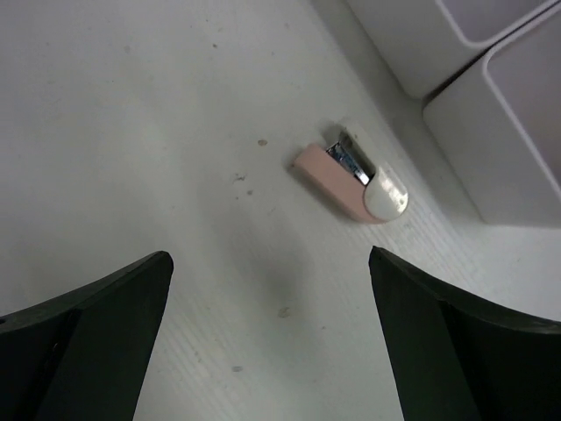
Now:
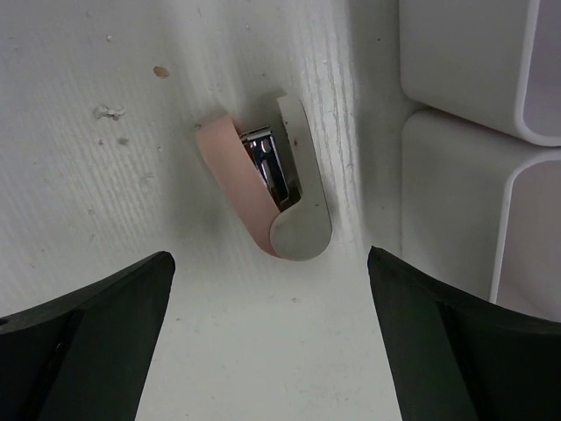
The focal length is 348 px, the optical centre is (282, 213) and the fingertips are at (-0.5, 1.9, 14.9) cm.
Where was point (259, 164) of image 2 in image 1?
[339, 161]
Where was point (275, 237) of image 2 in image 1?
[369, 203]
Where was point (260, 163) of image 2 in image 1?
[340, 160]
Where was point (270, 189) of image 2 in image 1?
[353, 174]
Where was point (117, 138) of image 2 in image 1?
[245, 191]
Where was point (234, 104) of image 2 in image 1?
[310, 140]
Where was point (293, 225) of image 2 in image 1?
[378, 191]
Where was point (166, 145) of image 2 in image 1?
[276, 184]
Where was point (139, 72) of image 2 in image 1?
[250, 147]
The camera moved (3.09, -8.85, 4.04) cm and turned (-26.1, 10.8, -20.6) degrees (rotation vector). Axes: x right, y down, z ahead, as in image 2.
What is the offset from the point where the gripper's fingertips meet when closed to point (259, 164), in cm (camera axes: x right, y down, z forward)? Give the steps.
In image 1: (339, 161)
Lens distortion: small
Corrected for the turn = (339, 161) rotated by (26.1, -10.8, 20.6) degrees = (326, -3)
Disparity in y = -3 − 164 = -167 px
Pixels from centre = -3 − 213 = -216 px
Depth = (focal length × move down − pixels from centre × move ahead) / disparity = (348 × (-8.85) − (-216) × 4.04) / (-167) = (-3079.8 − (-872.64)) / (-167) = -2207.16 / (-167) = 13.2 cm
Right of the camera = (x − centre x) × depth / focal length = (259 − 282) × 13.2 / 348 = -0.9 cm
Down from the camera = (y − centre y) × depth / focal length = (164 − 213) × 13.2 / 348 = -1.9 cm
From the fingertips = (right, down, depth) − fingertips = (-0.9, -1.9, 13.2) − (-0.5, 1.9, 14.9) = (-0.4, -3.8, -1.7) cm
Between the fingers? no
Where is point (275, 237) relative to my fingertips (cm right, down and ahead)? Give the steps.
In image 1: (369, 203)
Lens distortion: small
Corrected for the turn = (369, 203) rotated by (26.1, -10.8, 20.6) degrees = (335, 60)
Disparity in y = 60 − 237 = -177 px
Pixels from centre = 60 − 213 = -153 px
Depth = (focal length × move down − pixels from centre × move ahead) / disparity = (348 × (-8.85) − (-153) × 4.04) / (-177) = (-3079.8 − (-618.12)) / (-177) = -2461.68 / (-177) = 13.9 cm
Right of the camera = (x − centre x) × depth / focal length = (275 − 282) × 13.9 / 348 = -0.3 cm
Down from the camera = (y − centre y) × depth / focal length = (237 − 213) × 13.9 / 348 = 1.0 cm
From the fingertips = (right, down, depth) − fingertips = (-0.3, 1.0, 13.9) − (-0.5, 1.9, 14.9) = (0.2, -0.9, -1.0) cm
Between the fingers? maybe
